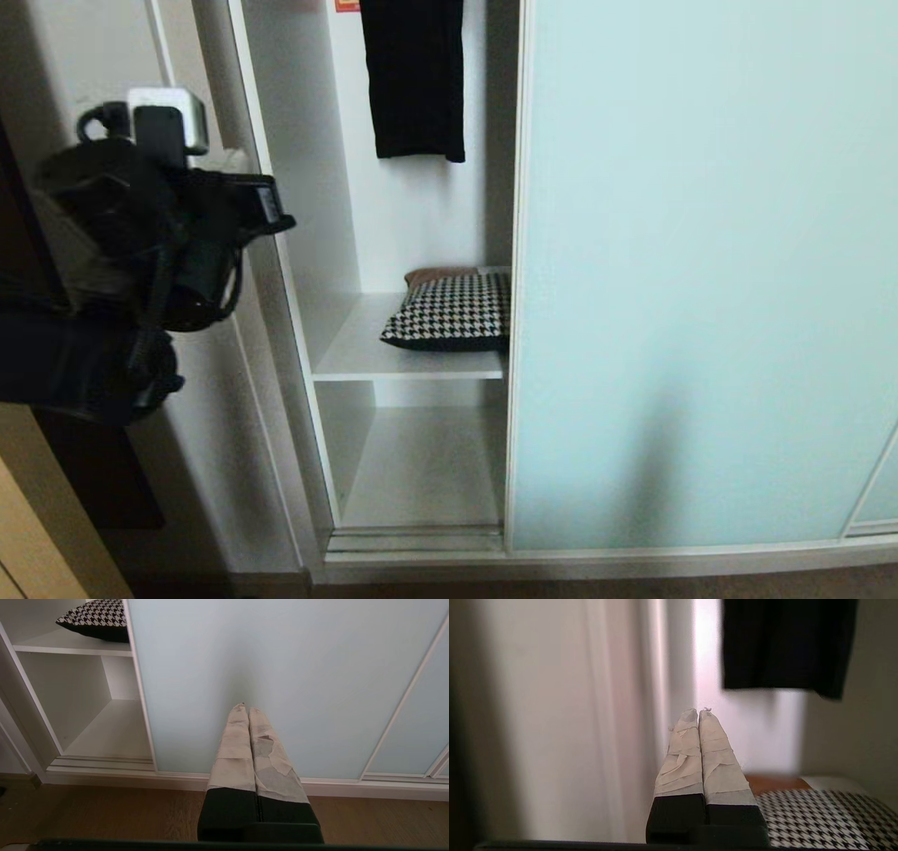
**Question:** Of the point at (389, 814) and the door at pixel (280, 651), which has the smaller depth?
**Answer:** the door at pixel (280, 651)

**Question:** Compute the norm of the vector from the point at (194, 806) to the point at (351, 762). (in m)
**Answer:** about 0.619 meters

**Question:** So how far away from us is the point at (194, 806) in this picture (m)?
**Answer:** about 0.874 meters

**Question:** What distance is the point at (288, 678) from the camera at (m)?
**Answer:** about 0.652 meters

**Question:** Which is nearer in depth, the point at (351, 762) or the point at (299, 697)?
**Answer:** the point at (299, 697)

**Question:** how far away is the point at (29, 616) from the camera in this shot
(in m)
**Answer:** about 0.761 meters

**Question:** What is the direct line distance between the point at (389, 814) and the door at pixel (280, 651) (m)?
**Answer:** about 0.765 meters

